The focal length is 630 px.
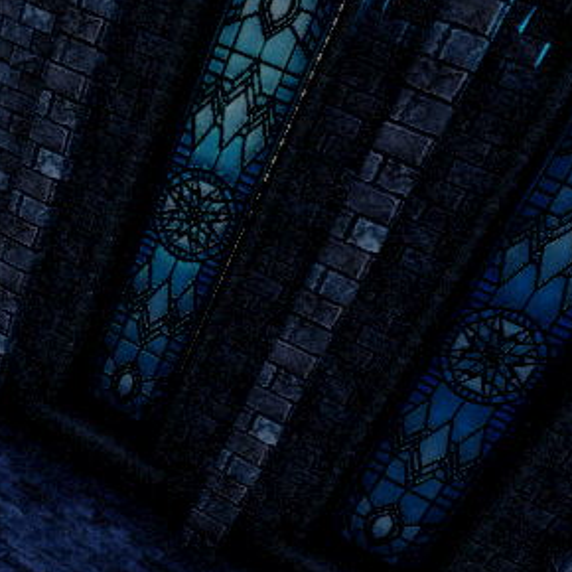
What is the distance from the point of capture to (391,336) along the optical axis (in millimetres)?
5850

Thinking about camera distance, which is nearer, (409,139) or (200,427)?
(409,139)

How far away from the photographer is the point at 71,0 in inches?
230

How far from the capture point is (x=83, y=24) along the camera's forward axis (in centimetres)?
583

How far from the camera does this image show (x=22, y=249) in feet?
20.2

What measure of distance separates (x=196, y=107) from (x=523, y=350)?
367 centimetres

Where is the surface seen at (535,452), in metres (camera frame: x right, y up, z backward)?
(2.05, -1.45, -5.63)

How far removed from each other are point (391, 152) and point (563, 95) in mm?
1233

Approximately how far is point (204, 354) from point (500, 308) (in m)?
2.63

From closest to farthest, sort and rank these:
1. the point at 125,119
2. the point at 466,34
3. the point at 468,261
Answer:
the point at 466,34 → the point at 468,261 → the point at 125,119

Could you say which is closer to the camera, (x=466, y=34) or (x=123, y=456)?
(x=466, y=34)

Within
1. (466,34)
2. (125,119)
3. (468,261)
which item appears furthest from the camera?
(125,119)

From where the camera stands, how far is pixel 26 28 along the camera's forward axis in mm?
6007

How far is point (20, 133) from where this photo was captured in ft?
20.0

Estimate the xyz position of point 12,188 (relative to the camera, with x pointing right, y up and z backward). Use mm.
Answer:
(-2750, 971, -6177)

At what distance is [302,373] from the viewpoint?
18.8 feet

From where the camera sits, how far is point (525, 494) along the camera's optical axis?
18.9ft

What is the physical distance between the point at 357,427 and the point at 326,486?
0.67m

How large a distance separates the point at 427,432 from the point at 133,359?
3030mm

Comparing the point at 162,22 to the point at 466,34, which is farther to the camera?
the point at 162,22

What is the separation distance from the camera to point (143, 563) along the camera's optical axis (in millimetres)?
5574

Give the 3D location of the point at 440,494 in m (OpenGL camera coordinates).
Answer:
(1.44, -2.01, -6.12)

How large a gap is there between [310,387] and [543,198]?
96.0 inches
